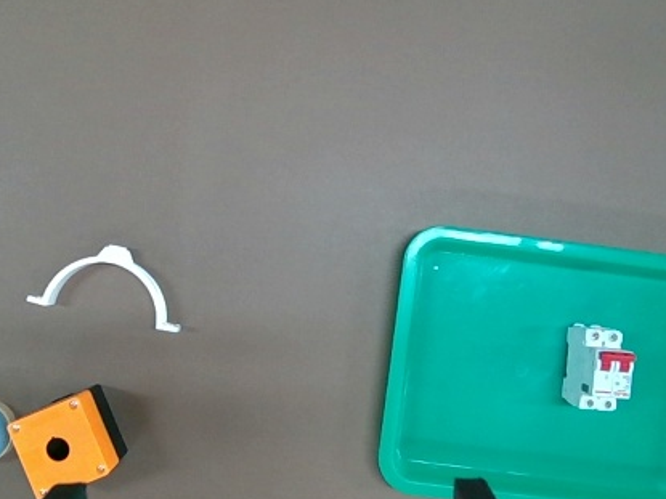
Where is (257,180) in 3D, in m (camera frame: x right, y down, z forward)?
(-0.076, -0.069, 0.624)

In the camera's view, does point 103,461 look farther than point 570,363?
No

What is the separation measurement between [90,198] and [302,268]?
224mm

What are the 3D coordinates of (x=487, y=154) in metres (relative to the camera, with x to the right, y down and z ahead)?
(0.155, -0.095, 0.634)

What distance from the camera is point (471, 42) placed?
0.635m

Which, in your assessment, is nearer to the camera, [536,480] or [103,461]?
[103,461]

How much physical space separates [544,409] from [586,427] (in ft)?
0.154

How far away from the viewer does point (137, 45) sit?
62.1cm

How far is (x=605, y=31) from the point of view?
2.100 feet

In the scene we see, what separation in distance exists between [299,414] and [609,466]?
321 millimetres

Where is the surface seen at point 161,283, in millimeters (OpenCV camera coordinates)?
(-173, 34, 618)

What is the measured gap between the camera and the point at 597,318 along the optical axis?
2.087ft

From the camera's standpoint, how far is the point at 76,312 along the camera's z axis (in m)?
0.614

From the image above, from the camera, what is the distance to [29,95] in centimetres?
61.6

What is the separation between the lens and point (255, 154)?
62.4 centimetres

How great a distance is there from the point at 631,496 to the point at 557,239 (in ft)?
0.879

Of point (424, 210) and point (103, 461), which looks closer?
point (103, 461)

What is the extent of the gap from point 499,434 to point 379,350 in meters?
0.150

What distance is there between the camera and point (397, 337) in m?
0.601

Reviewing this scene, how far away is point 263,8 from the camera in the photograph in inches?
24.67

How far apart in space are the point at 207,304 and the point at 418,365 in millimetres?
221
